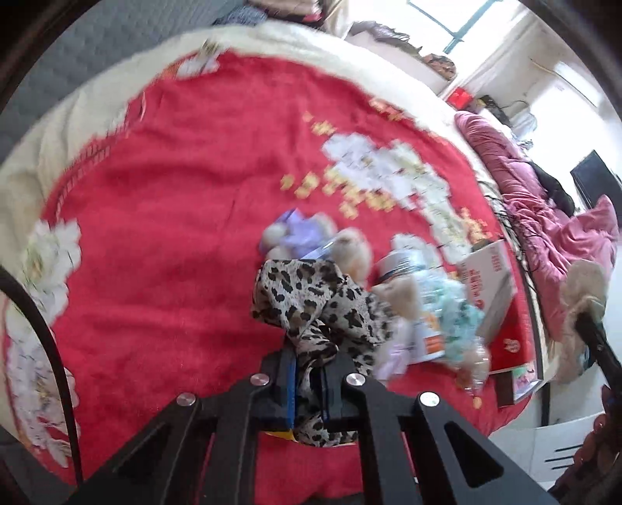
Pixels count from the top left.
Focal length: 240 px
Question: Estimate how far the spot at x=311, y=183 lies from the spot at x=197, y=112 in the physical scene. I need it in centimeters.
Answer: About 19.3 cm.

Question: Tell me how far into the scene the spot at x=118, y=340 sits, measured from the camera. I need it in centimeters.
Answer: About 12.4 cm.

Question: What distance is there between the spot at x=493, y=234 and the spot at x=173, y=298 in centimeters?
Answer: About 64.2 cm.

